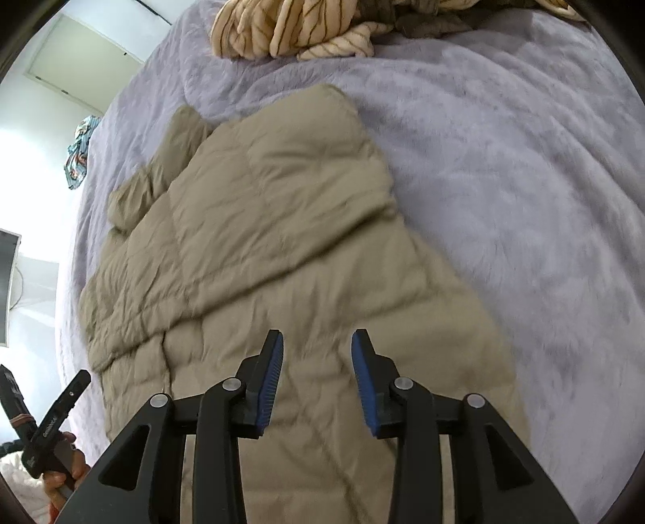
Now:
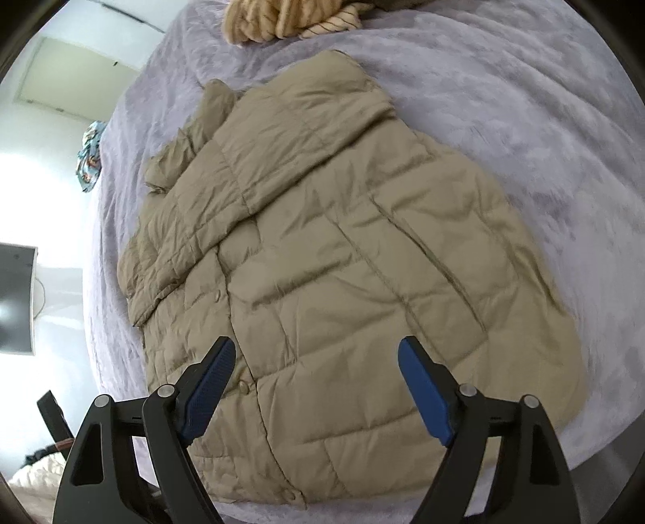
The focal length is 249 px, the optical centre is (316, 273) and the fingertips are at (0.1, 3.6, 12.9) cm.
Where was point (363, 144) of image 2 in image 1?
[338, 258]
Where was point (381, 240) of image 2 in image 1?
[335, 406]
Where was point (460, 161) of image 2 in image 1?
[469, 314]
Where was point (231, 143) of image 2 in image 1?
[181, 209]
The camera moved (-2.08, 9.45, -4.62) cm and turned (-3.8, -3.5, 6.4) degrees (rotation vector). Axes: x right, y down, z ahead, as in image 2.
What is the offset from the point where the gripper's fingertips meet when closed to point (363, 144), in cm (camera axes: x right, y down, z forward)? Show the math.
Match in image 1: (338, 258)
Lens distortion: too large to triangulate
Depth ≈ 19.9 cm
Right of the camera ≈ 4.2 cm
Down from the camera ≈ -11.6 cm
Offset = (right, down, depth) − fingertips = (4.2, -11.6, 19.9) − (0.1, 3.6, 12.9) = (4.1, -15.2, 7.0) cm
Between the fingers? no
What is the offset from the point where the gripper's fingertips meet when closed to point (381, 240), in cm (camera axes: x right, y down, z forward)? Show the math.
Match in image 1: (335, 406)
Lens distortion: too large to triangulate
Depth ≈ 18.4 cm
Right of the camera = (x − centre x) × depth ÷ focal length = (381 − 316) × 18.4 ÷ 249 = 4.8 cm
Down from the camera = (y − centre y) × depth ÷ focal length = (240 − 273) × 18.4 ÷ 249 = -2.4 cm
Offset = (right, down, depth) − fingertips = (4.8, -2.4, 18.4) − (0.1, 3.6, 12.9) = (4.7, -6.0, 5.5) cm
Between the fingers? no
